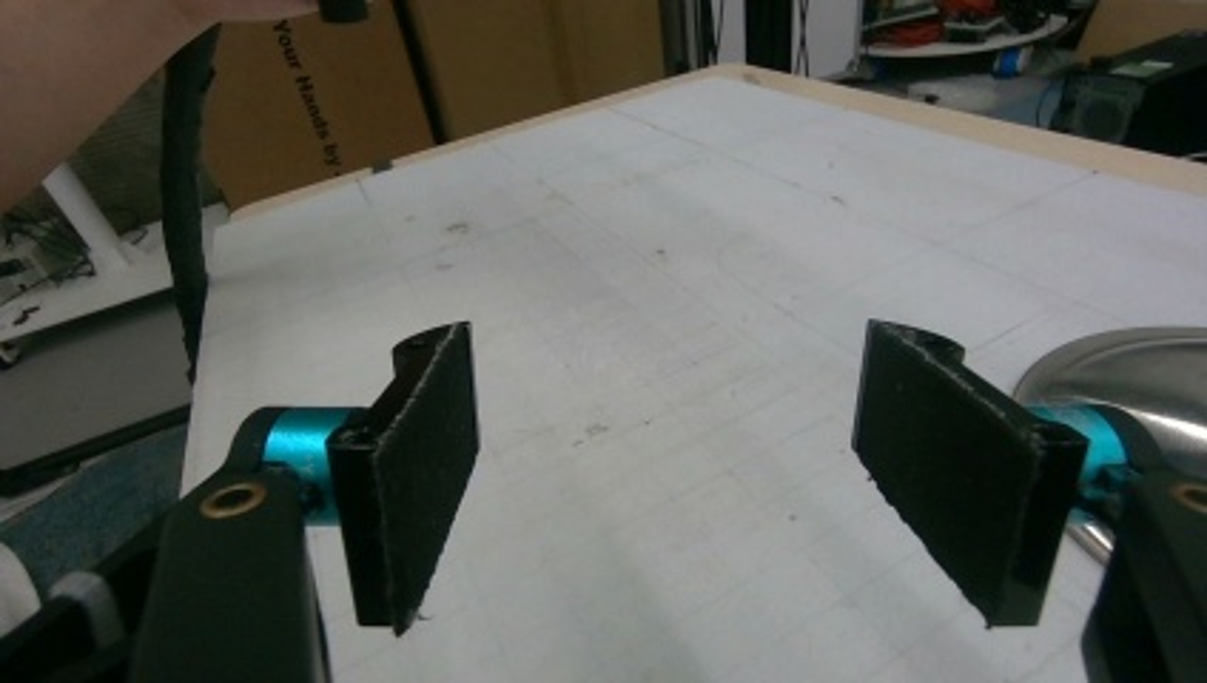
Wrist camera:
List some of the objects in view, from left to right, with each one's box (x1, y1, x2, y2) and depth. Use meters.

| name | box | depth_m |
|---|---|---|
| brown cardboard box | [202, 3, 433, 208] | 1.533 |
| brown cardboard box | [401, 0, 663, 139] | 1.711 |
| black electronic device | [945, 17, 1005, 43] | 2.589 |
| silver metal bowl | [1013, 327, 1207, 561] | 0.218 |
| black electronic device | [1050, 28, 1207, 157] | 1.286 |

